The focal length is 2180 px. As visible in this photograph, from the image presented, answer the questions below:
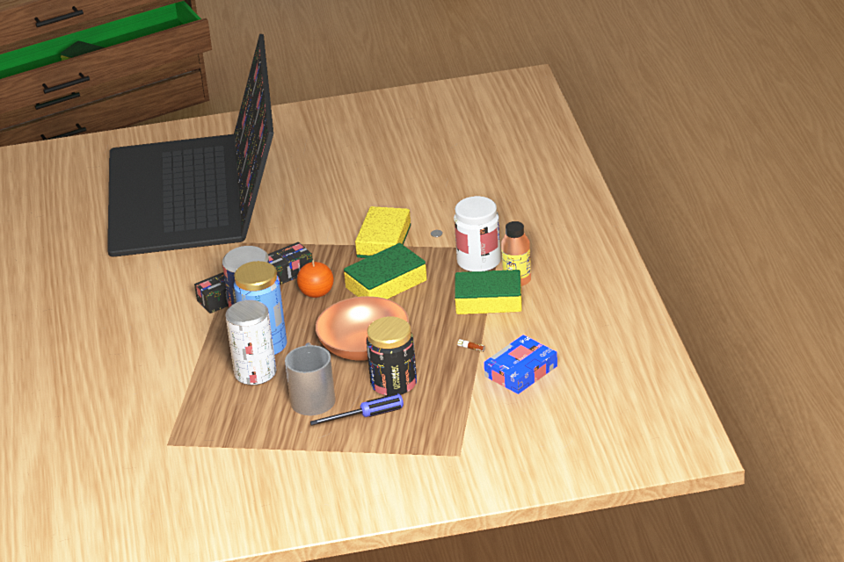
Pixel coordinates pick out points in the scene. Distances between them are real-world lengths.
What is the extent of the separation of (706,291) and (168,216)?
1285 mm

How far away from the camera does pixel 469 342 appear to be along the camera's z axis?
342.4 centimetres

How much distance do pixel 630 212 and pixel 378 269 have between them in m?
1.353

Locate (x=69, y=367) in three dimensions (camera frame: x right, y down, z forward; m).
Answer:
(-0.558, 0.137, 3.458)

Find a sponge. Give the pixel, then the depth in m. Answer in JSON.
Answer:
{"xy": [386, 273], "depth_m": 3.542}

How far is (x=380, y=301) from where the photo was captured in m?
3.482

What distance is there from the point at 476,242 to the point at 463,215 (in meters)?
0.051

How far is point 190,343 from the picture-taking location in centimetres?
348.8

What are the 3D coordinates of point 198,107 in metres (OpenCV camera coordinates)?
(-0.543, -0.421, 5.292)

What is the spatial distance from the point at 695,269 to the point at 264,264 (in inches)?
57.27

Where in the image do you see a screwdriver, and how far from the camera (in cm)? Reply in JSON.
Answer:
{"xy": [369, 408], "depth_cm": 328.9}

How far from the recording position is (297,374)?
10.742ft

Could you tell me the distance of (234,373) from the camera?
340.0cm

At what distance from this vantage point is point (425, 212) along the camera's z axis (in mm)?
3753

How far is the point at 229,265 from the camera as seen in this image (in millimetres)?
3465

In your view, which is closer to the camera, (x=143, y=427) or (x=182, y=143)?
(x=143, y=427)

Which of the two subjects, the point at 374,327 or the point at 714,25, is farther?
the point at 714,25

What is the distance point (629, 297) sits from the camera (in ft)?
11.520

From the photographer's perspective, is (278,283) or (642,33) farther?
(642,33)
